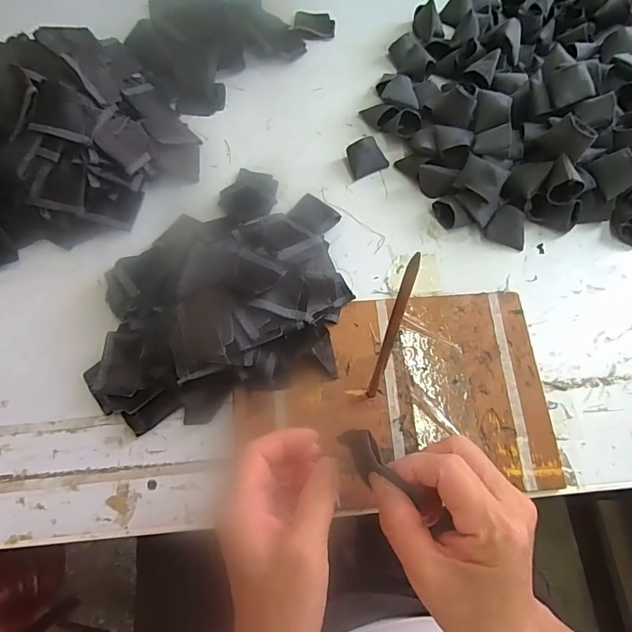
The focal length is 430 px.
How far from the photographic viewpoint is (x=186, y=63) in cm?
52.2

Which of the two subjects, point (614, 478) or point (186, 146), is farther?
point (186, 146)

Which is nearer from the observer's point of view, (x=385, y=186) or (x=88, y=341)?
(x=88, y=341)

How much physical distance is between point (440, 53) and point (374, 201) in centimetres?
22.9

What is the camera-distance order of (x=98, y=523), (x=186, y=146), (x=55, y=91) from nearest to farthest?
(x=98, y=523) < (x=55, y=91) < (x=186, y=146)

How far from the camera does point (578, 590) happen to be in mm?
973

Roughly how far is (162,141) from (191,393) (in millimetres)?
274

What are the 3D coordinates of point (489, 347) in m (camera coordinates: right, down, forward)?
(0.161, 0.029, 0.389)

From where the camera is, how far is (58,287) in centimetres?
43.1

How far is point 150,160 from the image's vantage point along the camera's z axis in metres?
0.453

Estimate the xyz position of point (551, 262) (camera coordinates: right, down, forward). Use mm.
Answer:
(245, -56, 433)

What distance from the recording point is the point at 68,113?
1.332 feet

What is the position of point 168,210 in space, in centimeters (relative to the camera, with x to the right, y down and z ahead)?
(-15.6, -11.2, 46.0)

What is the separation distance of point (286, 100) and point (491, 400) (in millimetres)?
416

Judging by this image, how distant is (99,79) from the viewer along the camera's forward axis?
0.440 metres

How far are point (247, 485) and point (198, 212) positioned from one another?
1.021 ft

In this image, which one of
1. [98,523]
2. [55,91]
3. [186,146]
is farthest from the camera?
[186,146]

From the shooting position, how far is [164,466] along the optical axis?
14.60 inches

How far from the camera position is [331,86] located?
524 millimetres

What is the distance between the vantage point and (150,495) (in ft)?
1.191

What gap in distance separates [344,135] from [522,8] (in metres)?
0.301

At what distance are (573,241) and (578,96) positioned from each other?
0.145m
